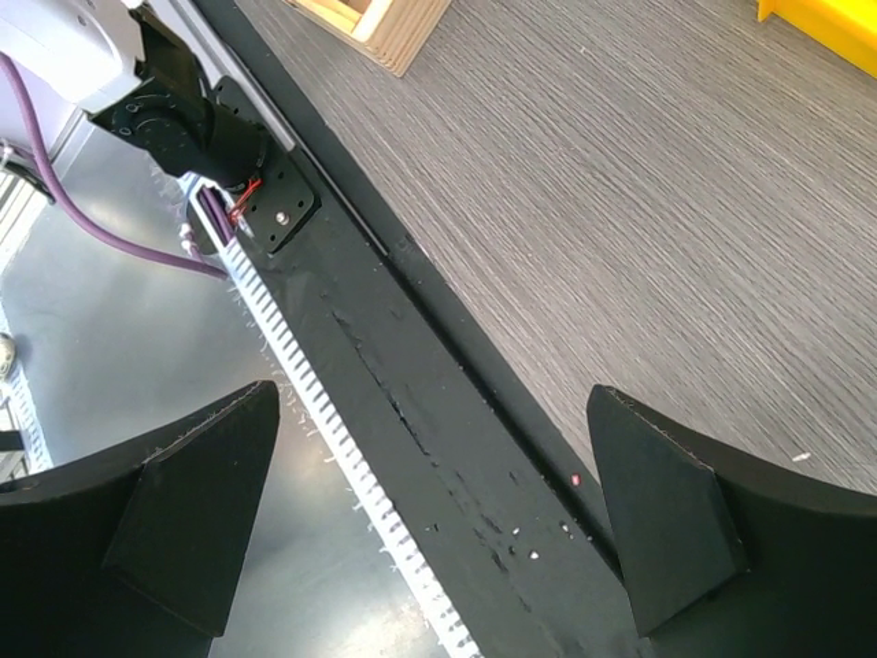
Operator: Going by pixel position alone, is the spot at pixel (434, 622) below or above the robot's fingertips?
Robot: below
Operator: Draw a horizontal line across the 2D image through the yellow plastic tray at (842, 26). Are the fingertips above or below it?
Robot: below
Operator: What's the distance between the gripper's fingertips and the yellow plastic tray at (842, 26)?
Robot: 10.7 inches
